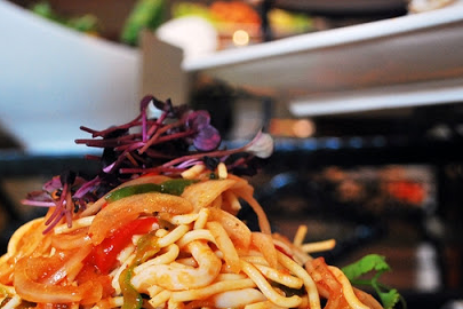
What's the biggest dimension of the purple microgreen garnish near column 146, row 153?
[A] 74 mm
[B] 307 mm
[C] 150 mm
-> [A]
Estimate how far from the lens the sliced onion near column 135, row 211 is.
[A] 150 mm
[B] 246 mm
-> [B]
